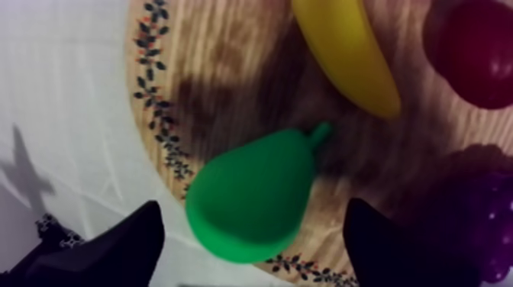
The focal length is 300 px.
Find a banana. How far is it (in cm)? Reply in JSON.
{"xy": [348, 54], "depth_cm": 11.5}
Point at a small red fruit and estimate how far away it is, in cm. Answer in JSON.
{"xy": [477, 54], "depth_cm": 9.0}
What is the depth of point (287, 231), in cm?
15.0
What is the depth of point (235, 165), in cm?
14.5
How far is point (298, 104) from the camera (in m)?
0.166
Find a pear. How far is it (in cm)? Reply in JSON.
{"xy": [256, 195], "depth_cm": 13.9}
